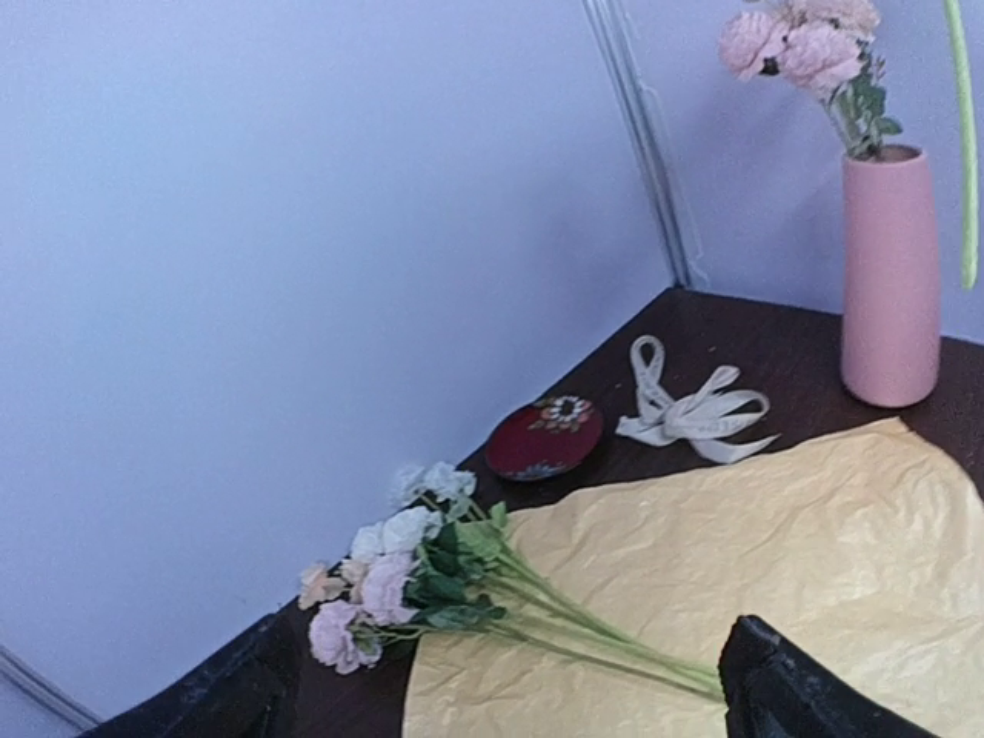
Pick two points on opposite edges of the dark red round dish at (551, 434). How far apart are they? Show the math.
Actual size ≈ 15.3 cm
Edges: (488, 462), (600, 416)
Size in pixels = √((600 - 488)² + (462 - 416)²) = 121 px
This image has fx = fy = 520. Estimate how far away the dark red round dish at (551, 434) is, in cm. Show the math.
Distance from the camera = focal length · actual size / size in pixels = 520 · 15.3 / 121 = 65.8 cm
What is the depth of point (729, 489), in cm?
48.1
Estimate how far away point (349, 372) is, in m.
0.596
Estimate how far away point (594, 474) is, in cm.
58.4
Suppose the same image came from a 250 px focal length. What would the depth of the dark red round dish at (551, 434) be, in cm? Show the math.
Distance from the camera = focal length · actual size / size in pixels = 250 · 15.3 / 121 = 31.6 cm
